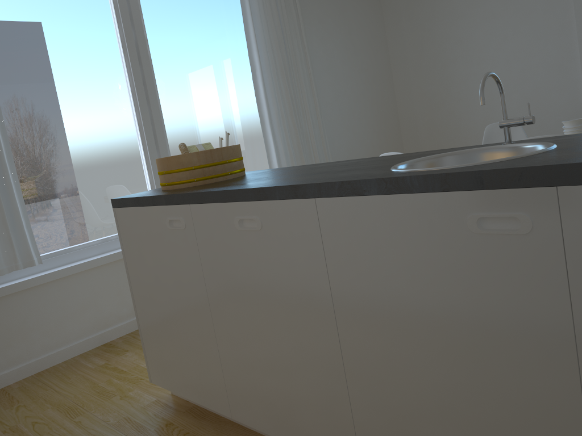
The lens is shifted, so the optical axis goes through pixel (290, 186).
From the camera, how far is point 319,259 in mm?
1378

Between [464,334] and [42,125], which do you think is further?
[42,125]

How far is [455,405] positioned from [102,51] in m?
3.09

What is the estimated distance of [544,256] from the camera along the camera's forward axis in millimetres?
959

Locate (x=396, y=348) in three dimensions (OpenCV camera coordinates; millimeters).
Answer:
(262, 405, 1252)

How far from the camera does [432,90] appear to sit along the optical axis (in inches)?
210

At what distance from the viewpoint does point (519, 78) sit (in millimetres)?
4714

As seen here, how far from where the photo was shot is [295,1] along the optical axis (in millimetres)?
4511

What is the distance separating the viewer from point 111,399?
2.40 meters

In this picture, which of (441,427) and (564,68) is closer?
(441,427)

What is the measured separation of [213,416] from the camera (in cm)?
208

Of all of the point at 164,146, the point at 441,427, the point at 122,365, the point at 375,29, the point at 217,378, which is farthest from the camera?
the point at 375,29

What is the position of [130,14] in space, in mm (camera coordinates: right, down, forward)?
(-1124, -1204, 3521)

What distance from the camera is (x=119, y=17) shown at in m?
3.45

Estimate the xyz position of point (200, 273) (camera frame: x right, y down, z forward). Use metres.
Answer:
(-0.32, 0.31, 1.80)

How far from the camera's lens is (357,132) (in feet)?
16.9

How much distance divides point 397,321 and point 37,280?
238 cm

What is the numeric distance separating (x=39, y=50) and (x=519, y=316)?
3.09 metres

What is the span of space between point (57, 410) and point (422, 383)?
193 centimetres

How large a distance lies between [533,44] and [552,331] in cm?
428

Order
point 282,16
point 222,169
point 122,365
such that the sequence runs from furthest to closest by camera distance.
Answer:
1. point 282,16
2. point 122,365
3. point 222,169

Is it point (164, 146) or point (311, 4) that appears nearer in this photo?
point (164, 146)

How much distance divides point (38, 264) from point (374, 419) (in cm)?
225
